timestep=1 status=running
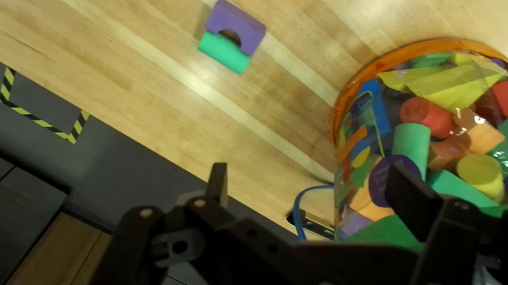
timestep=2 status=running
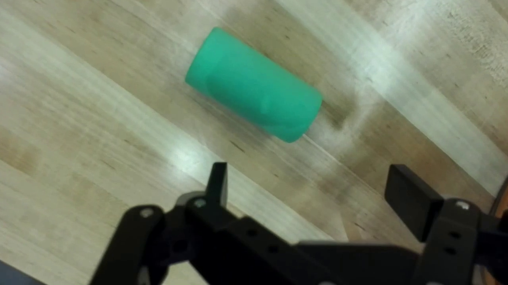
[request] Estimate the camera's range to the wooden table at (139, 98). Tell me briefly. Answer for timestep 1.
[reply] It's about 515 mm away.
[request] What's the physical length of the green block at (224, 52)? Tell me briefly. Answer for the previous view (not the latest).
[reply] 73 mm end to end.
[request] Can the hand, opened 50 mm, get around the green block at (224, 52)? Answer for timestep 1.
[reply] yes
